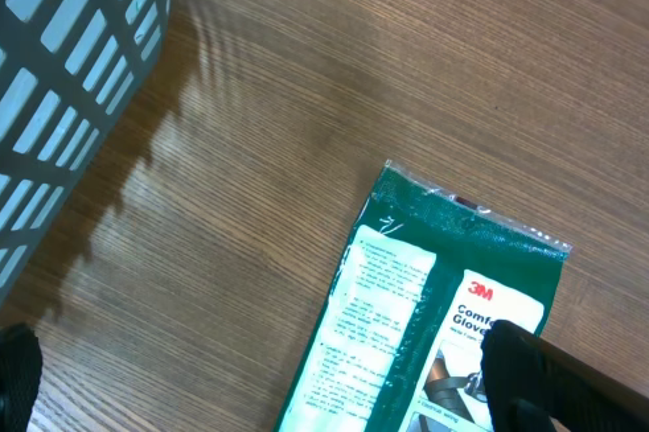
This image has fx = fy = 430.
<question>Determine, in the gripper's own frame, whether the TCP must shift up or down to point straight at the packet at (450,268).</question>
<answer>down</answer>
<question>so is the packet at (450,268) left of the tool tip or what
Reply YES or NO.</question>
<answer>NO</answer>
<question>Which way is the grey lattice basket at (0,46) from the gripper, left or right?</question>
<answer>left</answer>
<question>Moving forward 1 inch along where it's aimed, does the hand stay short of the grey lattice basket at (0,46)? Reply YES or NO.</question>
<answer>YES</answer>
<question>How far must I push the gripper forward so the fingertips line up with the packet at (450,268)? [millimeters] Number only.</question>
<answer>151</answer>
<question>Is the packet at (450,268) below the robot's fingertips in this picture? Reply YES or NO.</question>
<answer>NO</answer>
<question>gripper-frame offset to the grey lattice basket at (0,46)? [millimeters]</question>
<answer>left: 75, up: 57 and forward: 57</answer>
